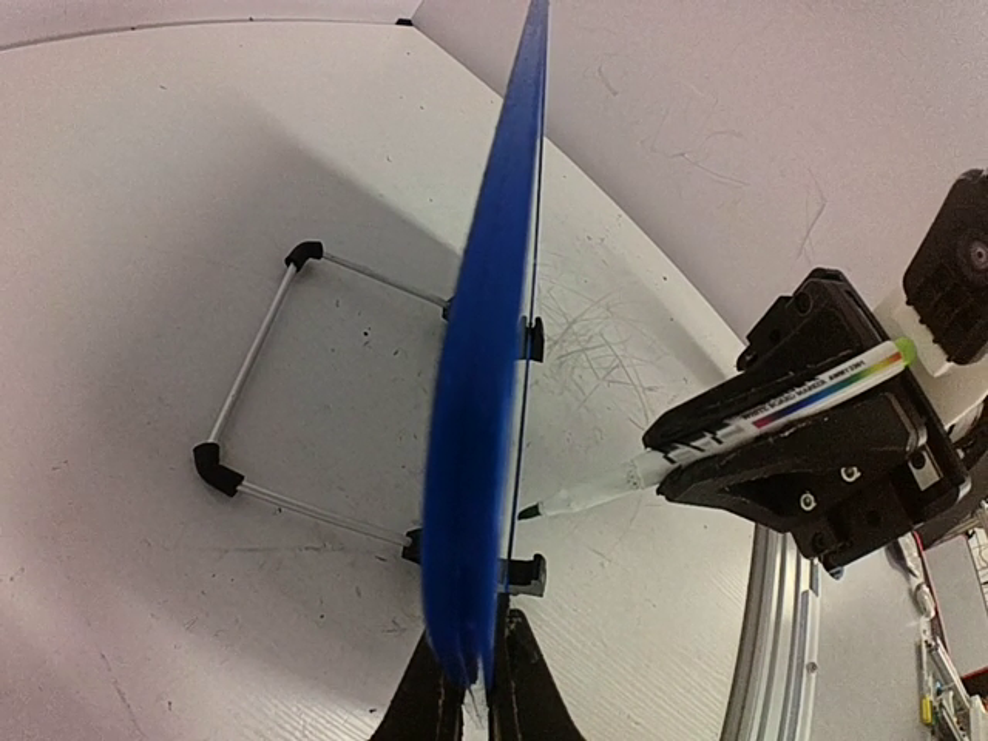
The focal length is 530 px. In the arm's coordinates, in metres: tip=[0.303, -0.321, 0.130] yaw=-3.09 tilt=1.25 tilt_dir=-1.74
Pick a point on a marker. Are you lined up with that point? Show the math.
Marker: at (856, 377)
Where the gripper would land if lowered vertically: (304, 679)
Offset right in the image ≈ 0.090 m
Offset up in the image ≈ 0.057 m
Image right, in the arm's axes = (cos(yaw), sin(yaw)) = (cos(-3.09), sin(-3.09)) = (-0.999, -0.052)
Image up, in the arm's axes = (-sin(yaw), cos(yaw)) = (0.052, -0.999)
Move = offset right × image right + offset up × image up = 0.090 × (-0.999, -0.052) + 0.057 × (0.052, -0.999) = (-0.087, -0.062) m
Goal = tip + move = (0.303, -0.321) + (-0.087, -0.062) = (0.216, -0.383) m
Distance to move = √((-0.087)² + (-0.062)²) = 0.107 m
Lined up (within 0.02 m)? 0.107 ≥ 0.02, so no
